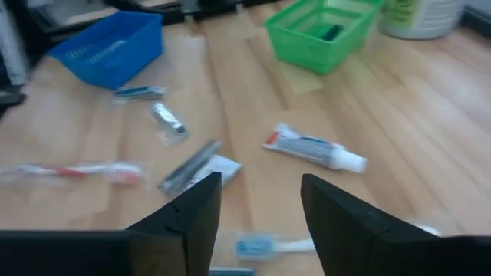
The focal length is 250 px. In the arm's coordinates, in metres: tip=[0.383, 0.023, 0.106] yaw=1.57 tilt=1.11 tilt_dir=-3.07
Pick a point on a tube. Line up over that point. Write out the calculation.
Tube: at (311, 148)
Spot straight below the gripper: (278, 263)
Offset right in the image ≈ 0.042 m
Offset up in the image ≈ 0.098 m
Image right, in the arm's axes = (cos(yaw), sin(yaw)) = (cos(1.57), sin(1.57)) = (0.001, 1.000)
Image up, in the arm's axes = (-sin(yaw), cos(yaw)) = (-1.000, 0.001)
Move = offset right × image right + offset up × image up = 0.042 × (0.001, 1.000) + 0.098 × (-1.000, 0.001) = (-0.098, 0.042) m
Target = tip + move = (0.383, 0.023) + (-0.098, 0.042) = (0.285, 0.065) m
Distance to move = √((-0.098)² + 0.042²) = 0.107 m
Lined up before the move (within 0.02 m)? 0.107 ≥ 0.02, so no
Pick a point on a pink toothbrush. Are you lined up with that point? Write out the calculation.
Pink toothbrush: at (73, 172)
Spot straight below the gripper: (278, 263)
Offset right in the image ≈ -0.222 m
Offset up in the image ≈ 0.101 m
Image right, in the arm's axes = (cos(yaw), sin(yaw)) = (cos(1.57), sin(1.57)) = (0.001, 1.000)
Image up, in the arm's axes = (-sin(yaw), cos(yaw)) = (-1.000, 0.001)
Move = offset right × image right + offset up × image up = -0.222 × (0.001, 1.000) + 0.101 × (-1.000, 0.001) = (-0.101, -0.222) m
Target = tip + move = (0.383, 0.023) + (-0.101, -0.222) = (0.282, -0.199) m
Distance to move = √((-0.101)² + (-0.222)²) = 0.244 m
Lined up (within 0.02 m)? 0.244 ≥ 0.02, so no
